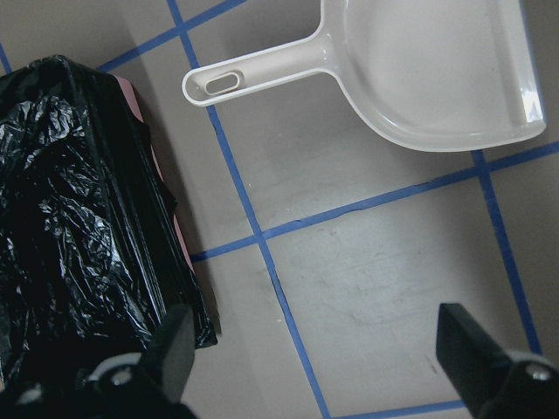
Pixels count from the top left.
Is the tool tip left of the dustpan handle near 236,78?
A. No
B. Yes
A
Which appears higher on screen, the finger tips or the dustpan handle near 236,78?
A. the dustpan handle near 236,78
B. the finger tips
A
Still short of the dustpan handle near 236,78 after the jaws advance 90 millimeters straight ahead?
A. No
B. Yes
B
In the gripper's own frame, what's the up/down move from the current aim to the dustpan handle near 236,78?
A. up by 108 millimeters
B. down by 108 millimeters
A
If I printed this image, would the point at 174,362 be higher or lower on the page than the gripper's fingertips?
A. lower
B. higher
A
